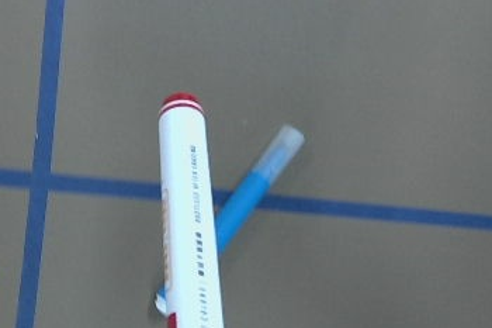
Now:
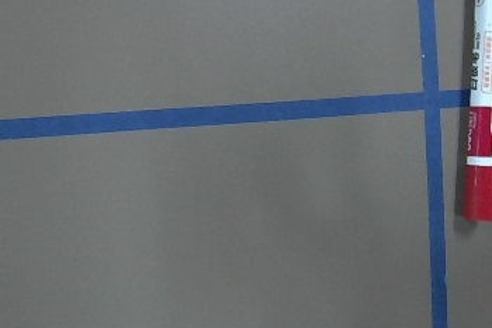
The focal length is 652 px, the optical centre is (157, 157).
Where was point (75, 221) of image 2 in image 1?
out of view
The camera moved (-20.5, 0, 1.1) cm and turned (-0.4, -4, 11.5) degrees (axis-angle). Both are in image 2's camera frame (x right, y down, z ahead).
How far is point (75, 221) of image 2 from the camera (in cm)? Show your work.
Match in image 1: out of view, so can't triangulate
Depth by eye: about 33.1 cm
